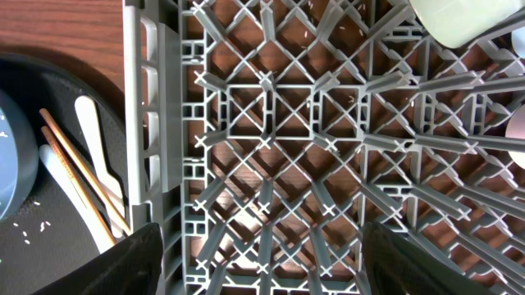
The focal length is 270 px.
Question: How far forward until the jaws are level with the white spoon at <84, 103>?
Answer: 222 mm in the pointing direction.

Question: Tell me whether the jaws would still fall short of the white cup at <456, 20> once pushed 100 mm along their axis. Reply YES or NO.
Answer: YES

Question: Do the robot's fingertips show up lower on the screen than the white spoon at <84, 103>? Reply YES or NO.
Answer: YES.

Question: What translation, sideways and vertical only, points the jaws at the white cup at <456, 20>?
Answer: About 134 mm to the right and 75 mm up.

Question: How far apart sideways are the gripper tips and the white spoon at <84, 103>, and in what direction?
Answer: 202 mm to the left to line up with the white spoon at <84, 103>.

